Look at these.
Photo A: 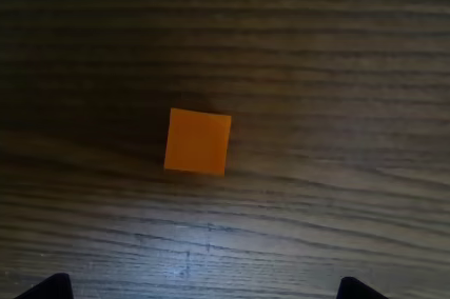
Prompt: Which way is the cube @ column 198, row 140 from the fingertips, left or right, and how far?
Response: Left by 5 millimetres

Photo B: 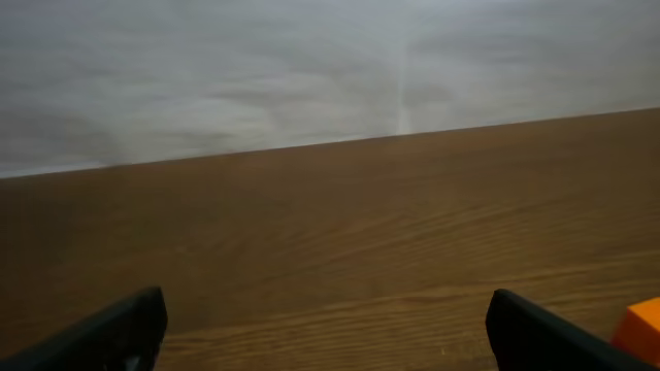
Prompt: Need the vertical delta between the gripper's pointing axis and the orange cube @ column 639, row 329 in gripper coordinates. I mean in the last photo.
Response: Down by 99 millimetres

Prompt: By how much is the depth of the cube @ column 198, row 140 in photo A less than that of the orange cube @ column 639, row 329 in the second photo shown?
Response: 62 millimetres

